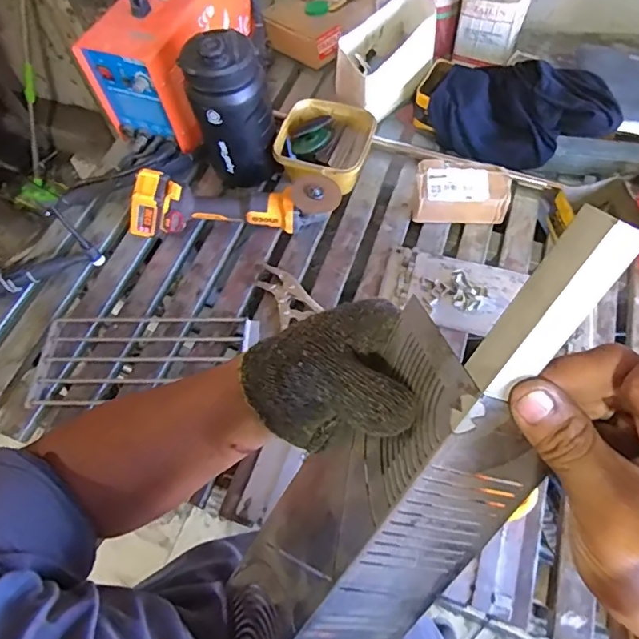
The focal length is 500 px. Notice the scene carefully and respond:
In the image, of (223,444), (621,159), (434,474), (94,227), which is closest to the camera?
(434,474)

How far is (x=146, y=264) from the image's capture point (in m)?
0.945

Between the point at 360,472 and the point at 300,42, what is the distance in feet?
3.509

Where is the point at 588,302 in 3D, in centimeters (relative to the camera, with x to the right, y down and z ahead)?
(11.0, -0.7, 19.9)

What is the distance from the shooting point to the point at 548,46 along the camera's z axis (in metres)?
1.095

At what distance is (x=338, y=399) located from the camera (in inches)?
10.74

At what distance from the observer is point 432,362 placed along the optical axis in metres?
0.253

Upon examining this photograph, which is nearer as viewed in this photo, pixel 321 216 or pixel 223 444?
pixel 223 444

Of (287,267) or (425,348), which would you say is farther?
(287,267)

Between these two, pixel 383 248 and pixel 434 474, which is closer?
pixel 434 474

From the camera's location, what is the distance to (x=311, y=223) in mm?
943

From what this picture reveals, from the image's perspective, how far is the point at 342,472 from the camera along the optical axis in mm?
303

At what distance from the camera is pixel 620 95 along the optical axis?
88.0 centimetres

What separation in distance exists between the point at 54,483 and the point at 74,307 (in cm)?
59.8

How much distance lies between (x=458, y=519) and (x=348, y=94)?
0.873 m

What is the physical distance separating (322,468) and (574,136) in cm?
86.0

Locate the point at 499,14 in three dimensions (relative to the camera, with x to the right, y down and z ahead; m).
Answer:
(0.364, -0.620, 0.957)

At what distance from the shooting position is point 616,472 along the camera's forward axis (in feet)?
0.669

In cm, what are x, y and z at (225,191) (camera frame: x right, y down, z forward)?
(-18.9, -26.0, 101.0)

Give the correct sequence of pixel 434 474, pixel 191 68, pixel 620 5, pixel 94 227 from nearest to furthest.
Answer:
pixel 434 474, pixel 191 68, pixel 94 227, pixel 620 5

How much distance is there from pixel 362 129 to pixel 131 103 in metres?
0.453

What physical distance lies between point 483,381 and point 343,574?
0.133 metres

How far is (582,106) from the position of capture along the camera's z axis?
0.865 meters
